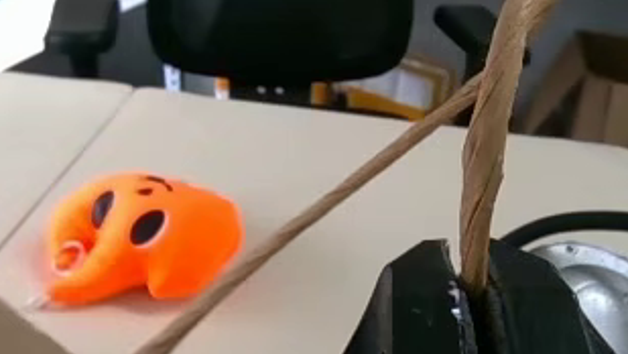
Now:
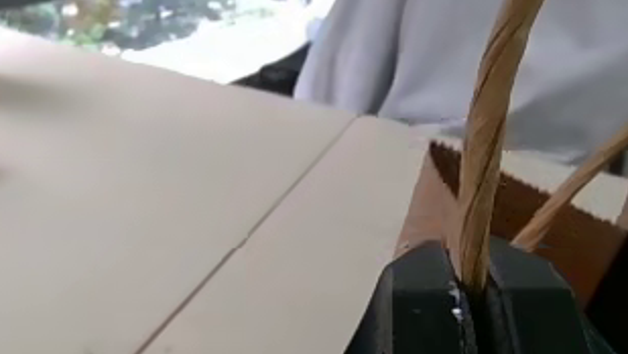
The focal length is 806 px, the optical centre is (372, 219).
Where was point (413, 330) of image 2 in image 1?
on the gripper
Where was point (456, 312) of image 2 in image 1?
on the gripper
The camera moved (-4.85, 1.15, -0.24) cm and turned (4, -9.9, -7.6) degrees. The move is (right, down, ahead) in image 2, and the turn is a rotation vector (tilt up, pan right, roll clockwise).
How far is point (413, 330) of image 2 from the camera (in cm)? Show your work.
In image 1: it moves with the camera, so can't triangulate
Depth ≈ 7.2 cm
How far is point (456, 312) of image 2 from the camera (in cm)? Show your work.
In image 1: it moves with the camera, so can't triangulate
Depth ≈ 7.5 cm
